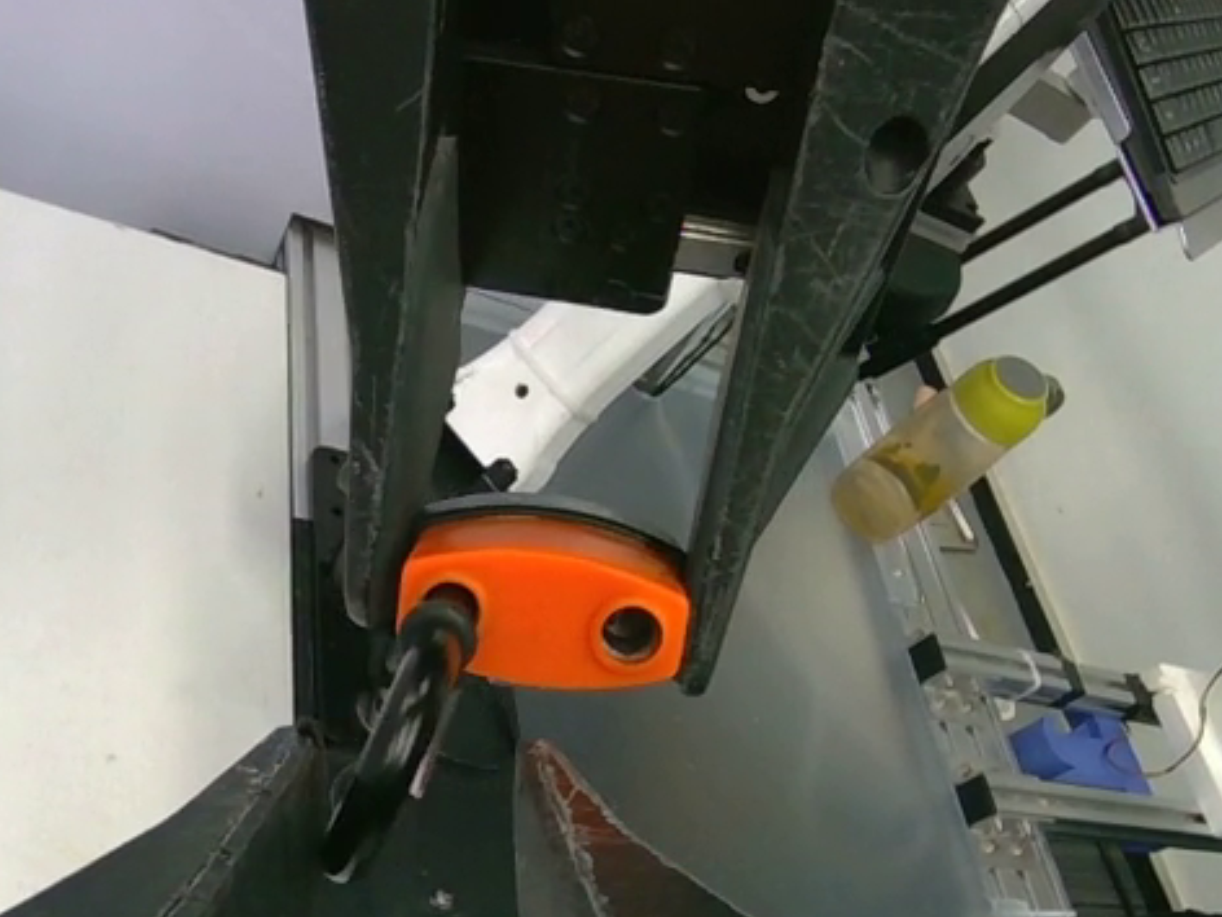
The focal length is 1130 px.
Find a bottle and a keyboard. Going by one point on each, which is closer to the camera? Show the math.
Bottle: at (987, 413), depth ≈ 81.0 cm
Keyboard: at (1194, 81), depth ≈ 63.2 cm
Depths: 63.2 < 81.0
Closer to the camera: keyboard
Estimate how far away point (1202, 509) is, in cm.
220.1
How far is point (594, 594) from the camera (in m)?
0.16
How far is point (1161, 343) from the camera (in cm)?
230.8
